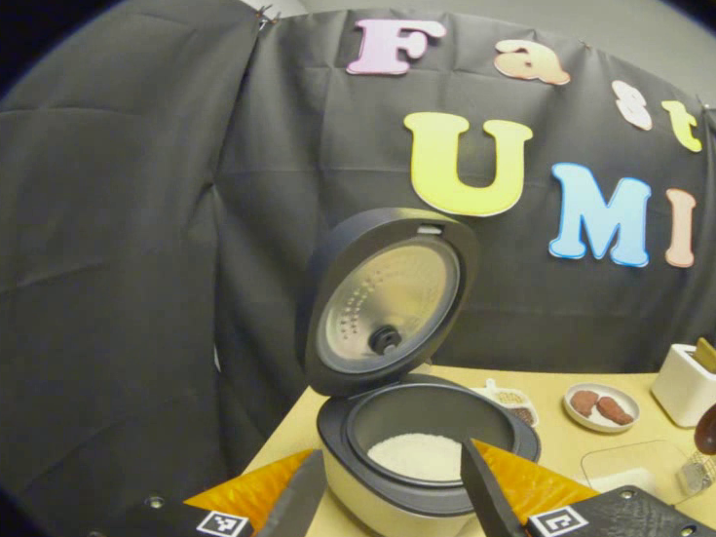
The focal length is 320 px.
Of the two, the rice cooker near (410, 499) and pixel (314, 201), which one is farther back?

pixel (314, 201)

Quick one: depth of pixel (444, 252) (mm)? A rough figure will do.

about 369 mm

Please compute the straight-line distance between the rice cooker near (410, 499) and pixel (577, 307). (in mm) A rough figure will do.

about 829 mm

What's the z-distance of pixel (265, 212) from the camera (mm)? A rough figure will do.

about 882 mm

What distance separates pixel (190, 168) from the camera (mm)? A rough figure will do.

about 747 mm

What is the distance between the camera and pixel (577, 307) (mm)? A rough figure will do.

about 759 mm

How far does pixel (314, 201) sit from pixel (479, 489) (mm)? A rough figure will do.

about 845 mm

